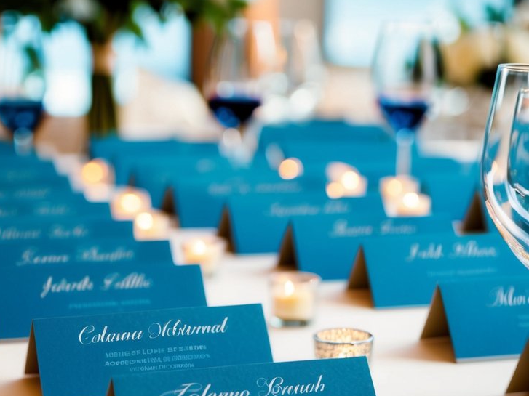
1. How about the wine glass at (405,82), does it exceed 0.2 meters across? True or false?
False.
